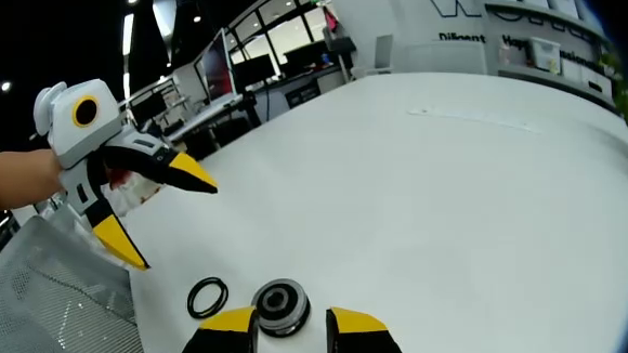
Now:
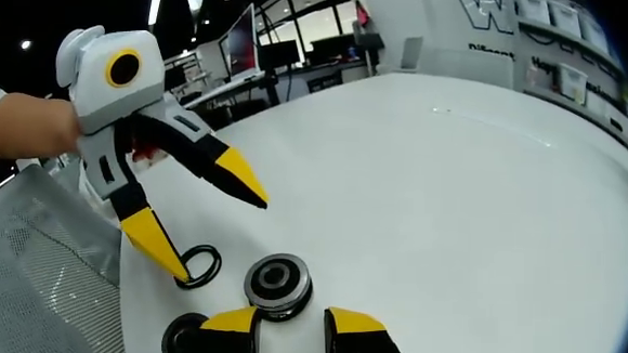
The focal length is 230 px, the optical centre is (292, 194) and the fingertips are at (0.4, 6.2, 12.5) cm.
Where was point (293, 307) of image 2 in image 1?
[293, 325]
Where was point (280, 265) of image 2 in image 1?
[280, 290]
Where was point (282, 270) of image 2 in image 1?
[282, 294]
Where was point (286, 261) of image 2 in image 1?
[285, 286]
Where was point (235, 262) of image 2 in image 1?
[240, 289]
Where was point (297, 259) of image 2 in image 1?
[294, 283]
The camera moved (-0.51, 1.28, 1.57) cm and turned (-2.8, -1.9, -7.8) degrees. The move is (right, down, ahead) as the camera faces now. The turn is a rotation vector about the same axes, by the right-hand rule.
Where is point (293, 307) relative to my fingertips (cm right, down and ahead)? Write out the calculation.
Same point in image 1: (293, 325)
Lens distortion: too large to triangulate
Estimated depth: about 12.0 cm
Right of the camera: about 0.0 cm
Down from the camera: about 6.4 cm
Offset = (right, down, depth) - fingertips = (0.0, 6.4, 12.0) - (0.4, 6.2, 12.5) = (-0.4, 0.2, -0.5) cm
Between the fingers? yes
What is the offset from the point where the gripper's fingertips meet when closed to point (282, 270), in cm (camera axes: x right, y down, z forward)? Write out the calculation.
Same point in image 1: (282, 294)
Lens distortion: small
With the camera's turn undone = (282, 294) rotated by (2.8, 1.9, 7.8) degrees = (277, 279)
Parallax in y = 279 - 270 = 9 px, too small to triangulate
Estimated depth: about 13.4 cm
Right of the camera: about -0.7 cm
Down from the camera: about 4.6 cm
Offset = (right, down, depth) - fingertips = (-0.7, 4.6, 13.4) - (0.4, 6.2, 12.5) = (-1.1, -1.6, 0.9) cm
Between the fingers? maybe
